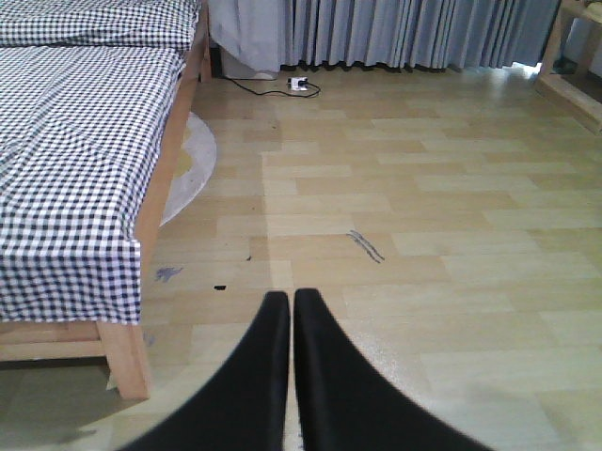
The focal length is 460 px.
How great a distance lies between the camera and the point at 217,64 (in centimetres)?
251.6

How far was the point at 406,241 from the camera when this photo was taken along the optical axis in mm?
1617

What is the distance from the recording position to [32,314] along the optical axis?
0.869 meters

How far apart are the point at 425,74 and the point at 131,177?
2.583 metres

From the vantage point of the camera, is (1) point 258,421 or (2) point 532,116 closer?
(1) point 258,421

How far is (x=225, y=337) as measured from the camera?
1.104m

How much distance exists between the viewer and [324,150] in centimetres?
188.8

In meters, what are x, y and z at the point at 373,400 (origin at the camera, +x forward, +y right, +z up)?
(0.071, 0.013, -0.029)

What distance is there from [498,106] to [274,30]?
133.0 centimetres

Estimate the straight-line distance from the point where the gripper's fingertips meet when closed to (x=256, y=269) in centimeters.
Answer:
120.1

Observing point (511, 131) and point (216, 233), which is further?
point (511, 131)

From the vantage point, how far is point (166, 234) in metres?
1.429

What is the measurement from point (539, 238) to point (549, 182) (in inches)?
17.17

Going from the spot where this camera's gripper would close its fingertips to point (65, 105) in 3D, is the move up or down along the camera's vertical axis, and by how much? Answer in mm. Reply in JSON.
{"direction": "up", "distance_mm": 257}

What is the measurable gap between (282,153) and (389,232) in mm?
534

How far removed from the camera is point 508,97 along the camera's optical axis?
2.766 metres

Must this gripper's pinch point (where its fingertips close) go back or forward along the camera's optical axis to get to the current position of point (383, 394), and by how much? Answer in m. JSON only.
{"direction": "back", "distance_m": 0.048}

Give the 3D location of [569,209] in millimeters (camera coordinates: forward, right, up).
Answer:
(1813, 1077, -16)

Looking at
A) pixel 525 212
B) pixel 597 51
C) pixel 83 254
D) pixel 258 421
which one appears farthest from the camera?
pixel 597 51

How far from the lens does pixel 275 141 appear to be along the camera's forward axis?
6.388 feet

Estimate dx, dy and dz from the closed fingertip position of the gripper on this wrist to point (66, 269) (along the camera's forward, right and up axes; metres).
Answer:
(0.715, -0.398, -0.083)

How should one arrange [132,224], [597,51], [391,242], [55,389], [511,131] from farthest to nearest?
1. [597,51]
2. [511,131]
3. [391,242]
4. [55,389]
5. [132,224]

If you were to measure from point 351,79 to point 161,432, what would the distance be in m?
2.649

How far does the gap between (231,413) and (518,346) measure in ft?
4.570

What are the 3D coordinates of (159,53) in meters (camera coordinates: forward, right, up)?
(1.406, -0.392, 0.459)

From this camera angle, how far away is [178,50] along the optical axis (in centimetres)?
146.0

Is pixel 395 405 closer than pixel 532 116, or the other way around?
pixel 395 405
